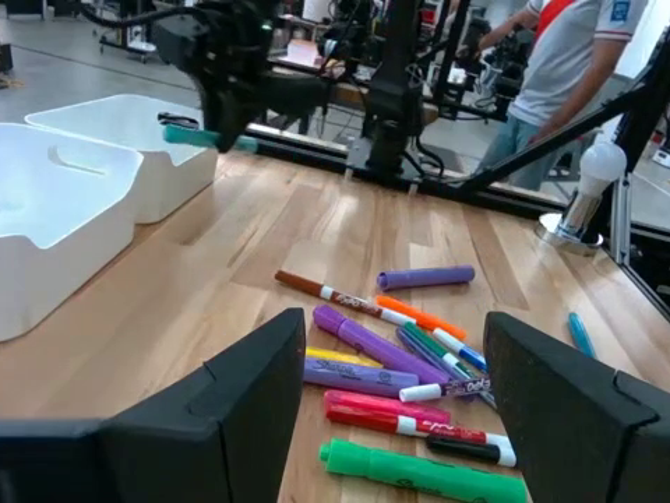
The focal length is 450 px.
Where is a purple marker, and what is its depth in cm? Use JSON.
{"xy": [342, 327], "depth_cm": 36.4}
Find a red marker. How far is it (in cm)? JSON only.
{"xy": [374, 419], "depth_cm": 28.9}
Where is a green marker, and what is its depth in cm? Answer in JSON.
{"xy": [441, 479], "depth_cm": 25.4}
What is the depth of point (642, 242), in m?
0.757
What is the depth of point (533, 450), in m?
0.084
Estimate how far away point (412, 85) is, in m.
0.676
